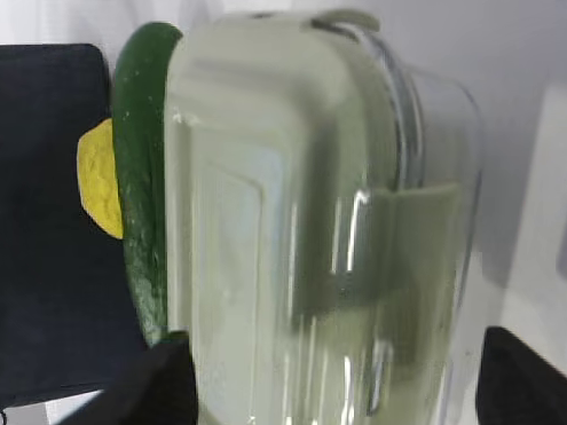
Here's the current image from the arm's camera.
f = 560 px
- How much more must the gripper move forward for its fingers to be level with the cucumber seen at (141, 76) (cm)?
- 16.4 cm
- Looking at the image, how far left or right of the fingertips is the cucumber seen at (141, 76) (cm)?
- left: 8.2 cm
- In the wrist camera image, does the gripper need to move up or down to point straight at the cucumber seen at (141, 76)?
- up
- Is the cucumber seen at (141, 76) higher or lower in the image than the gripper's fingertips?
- higher
